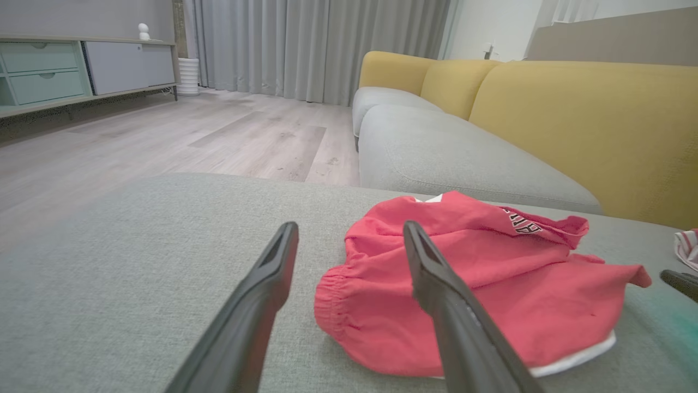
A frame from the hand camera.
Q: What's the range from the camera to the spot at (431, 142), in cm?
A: It's roughly 77.0cm from the lens.
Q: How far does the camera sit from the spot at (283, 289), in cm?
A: Maybe 8.2cm.
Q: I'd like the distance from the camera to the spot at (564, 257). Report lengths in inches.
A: That's 9.2in.
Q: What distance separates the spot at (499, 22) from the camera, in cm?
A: It's about 189.3cm away.
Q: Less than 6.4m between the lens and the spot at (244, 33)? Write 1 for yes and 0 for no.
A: 1
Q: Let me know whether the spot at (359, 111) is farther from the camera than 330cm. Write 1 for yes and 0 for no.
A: 0
